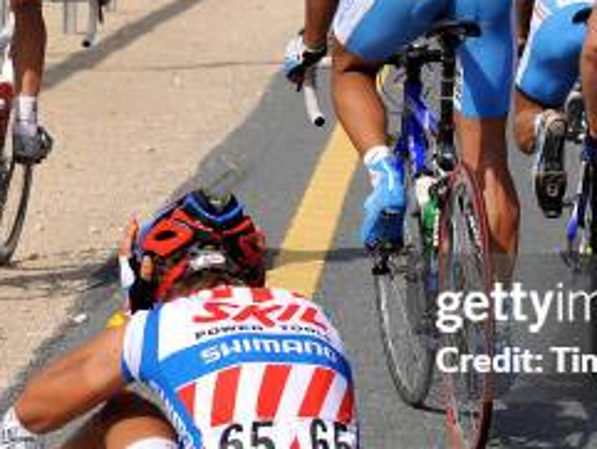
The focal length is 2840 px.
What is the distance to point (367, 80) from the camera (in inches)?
337

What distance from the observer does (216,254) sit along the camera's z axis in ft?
19.9

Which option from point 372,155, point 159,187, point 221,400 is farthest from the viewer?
point 159,187

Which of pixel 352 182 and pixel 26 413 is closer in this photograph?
pixel 26 413

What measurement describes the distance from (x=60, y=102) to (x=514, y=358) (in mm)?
9447

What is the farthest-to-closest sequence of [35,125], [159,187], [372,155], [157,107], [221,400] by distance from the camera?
[157,107]
[159,187]
[35,125]
[372,155]
[221,400]

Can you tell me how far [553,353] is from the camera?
9.16 m

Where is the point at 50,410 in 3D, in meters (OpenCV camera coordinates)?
(-0.55, 0.41, 6.28)

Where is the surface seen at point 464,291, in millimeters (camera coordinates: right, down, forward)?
(462, 186, 7918)

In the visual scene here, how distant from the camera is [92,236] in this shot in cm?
1164

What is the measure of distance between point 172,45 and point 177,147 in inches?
299

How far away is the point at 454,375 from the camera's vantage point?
7.82m

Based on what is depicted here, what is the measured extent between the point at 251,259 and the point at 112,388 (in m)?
0.41

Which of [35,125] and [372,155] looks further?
[35,125]

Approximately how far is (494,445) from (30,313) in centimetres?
237

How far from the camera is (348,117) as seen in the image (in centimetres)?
856

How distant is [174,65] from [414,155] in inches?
479

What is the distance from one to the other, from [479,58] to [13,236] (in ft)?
10.2

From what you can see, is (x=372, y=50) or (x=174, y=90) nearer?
(x=372, y=50)

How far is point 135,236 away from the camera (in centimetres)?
632

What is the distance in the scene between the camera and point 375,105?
8.54 metres

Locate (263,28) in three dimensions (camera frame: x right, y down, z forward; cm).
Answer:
(-31, -173, 2514)

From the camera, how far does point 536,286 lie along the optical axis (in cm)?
973
